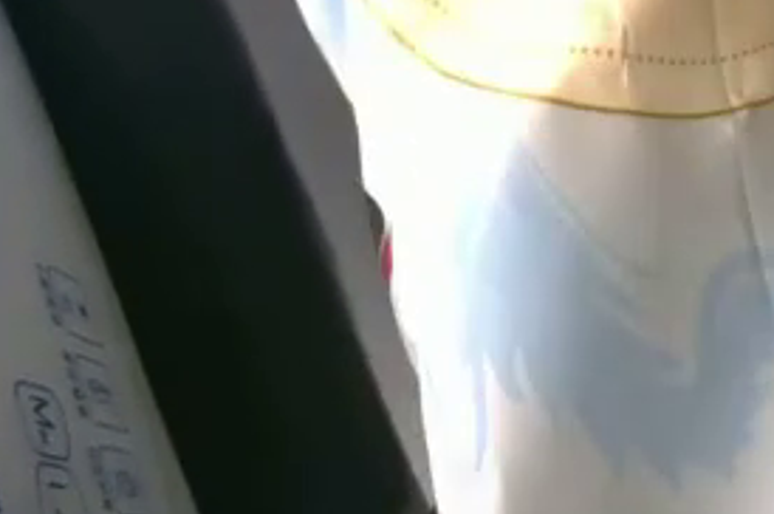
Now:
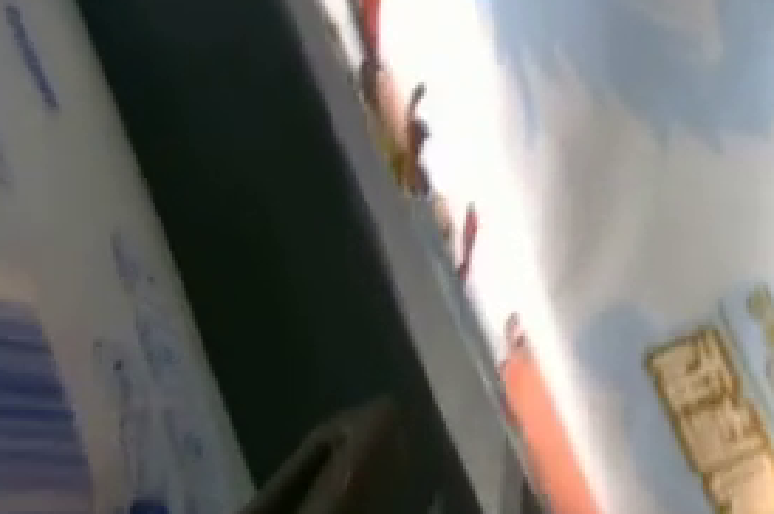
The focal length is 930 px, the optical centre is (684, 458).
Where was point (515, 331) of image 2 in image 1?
moved
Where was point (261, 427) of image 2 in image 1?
[210, 458]
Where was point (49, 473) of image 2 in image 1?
out of view
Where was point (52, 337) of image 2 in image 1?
out of view
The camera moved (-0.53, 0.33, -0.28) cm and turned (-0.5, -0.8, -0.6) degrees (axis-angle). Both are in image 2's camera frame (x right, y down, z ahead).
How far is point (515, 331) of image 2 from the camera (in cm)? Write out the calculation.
Same point in image 1: it moved, so can't triangulate
Depth by eye ≈ 8.1 cm
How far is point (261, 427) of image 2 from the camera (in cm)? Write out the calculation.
Same point in image 1: (210, 458)
Lens distortion: small
Without the rotation = (210, 458) rotated by (0.5, 0.8, 0.6) degrees = (226, 445)
Shift in x = 226 - 261 = -35 px
Pixels from centre = 226 - 684 = -458 px
Depth = (focal length · move right - pixels from centre · move ahead) / shift = (930 · (-0.53) - (-458) · (-0.28)) / (-35) = (-492.9 - 128.24) / (-35) = -621.14 / (-35) = 17.7 cm
